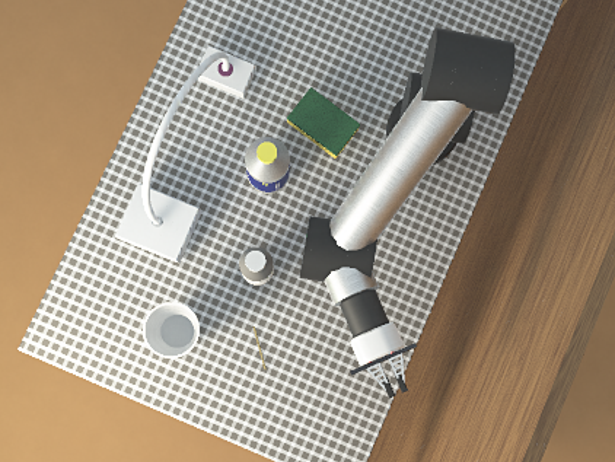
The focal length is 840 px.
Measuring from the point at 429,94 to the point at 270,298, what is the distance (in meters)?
0.479

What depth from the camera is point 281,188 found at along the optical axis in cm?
138.9

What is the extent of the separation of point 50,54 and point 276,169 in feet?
3.916

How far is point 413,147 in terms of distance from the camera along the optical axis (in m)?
1.084

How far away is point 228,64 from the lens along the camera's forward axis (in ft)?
4.453

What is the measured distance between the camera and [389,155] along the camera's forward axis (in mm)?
1103

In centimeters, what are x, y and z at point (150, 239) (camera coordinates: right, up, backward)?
(-24.6, -1.4, -133.2)

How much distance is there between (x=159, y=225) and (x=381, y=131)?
398 mm

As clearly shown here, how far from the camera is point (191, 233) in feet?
4.481

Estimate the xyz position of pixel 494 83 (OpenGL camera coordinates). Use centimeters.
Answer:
(22.9, 18.0, -102.0)

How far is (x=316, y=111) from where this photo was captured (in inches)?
54.46

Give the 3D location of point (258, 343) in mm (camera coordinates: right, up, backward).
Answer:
(-79, -182, -1352)

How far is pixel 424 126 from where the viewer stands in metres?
1.068

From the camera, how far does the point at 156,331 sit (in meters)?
1.328

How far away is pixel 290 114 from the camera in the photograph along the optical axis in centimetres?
138.1
